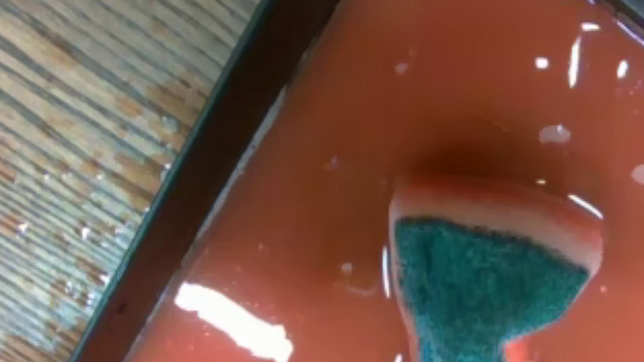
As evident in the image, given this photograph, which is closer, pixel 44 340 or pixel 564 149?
pixel 564 149

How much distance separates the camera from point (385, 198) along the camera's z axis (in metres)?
0.177

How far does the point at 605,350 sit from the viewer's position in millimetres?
178

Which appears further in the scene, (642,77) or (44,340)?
(44,340)

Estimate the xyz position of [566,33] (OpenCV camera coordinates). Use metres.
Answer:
(0.058, -0.035, 0.154)

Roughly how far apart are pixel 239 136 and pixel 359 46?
0.038 m

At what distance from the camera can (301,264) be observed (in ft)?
0.617

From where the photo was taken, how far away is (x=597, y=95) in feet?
0.514

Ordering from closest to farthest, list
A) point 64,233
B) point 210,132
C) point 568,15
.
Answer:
point 568,15, point 210,132, point 64,233

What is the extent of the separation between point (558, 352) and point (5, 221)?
16.3cm

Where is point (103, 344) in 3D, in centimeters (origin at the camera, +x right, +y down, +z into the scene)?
(-6.3, 4.9, 20.8)

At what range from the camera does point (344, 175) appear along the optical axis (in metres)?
0.177

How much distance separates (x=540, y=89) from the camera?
159 mm

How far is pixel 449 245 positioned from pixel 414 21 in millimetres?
54

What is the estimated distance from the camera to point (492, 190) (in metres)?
0.161

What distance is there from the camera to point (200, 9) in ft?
0.579

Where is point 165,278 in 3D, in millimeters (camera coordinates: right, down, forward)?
(-43, 28, 197)

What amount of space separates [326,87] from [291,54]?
0.037 ft

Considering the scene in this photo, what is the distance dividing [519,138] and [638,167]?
3.2 centimetres

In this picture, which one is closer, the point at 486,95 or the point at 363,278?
the point at 486,95

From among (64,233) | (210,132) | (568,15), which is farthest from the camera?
(64,233)

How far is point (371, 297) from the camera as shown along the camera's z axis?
18.8 cm

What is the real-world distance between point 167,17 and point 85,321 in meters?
0.097
